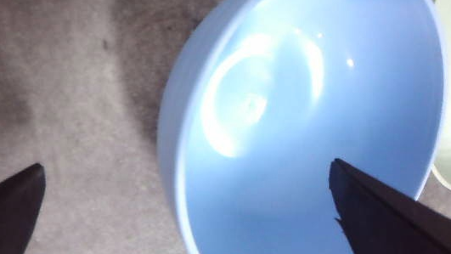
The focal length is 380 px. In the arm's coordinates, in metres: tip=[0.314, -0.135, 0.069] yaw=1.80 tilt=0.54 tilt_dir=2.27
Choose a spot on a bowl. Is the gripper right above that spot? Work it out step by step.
Bowl: at (309, 112)
Where the gripper would land: (138, 135)
Error right in the image ≈ 0.091 m
Error up in the image ≈ 0.002 m
Image right, in the arm's axes = (cos(yaw), sin(yaw)) = (cos(1.80), sin(1.80)) = (-0.227, 0.974)
Image up, in the arm's axes = (-sin(yaw), cos(yaw)) = (-0.974, -0.227)
Move = error right * image right + error up * image up = 0.091 * (-0.227, 0.974) + 0.002 * (-0.974, -0.227) = (-0.023, 0.088) m
Goal = tip + move = (0.314, -0.135) + (-0.023, 0.088) = (0.291, -0.047) m
Length of the move = sqrt((-0.023)^2 + 0.088^2) = 0.091 m
Lined up (within 0.02 m)? 0.091 >= 0.02, so no
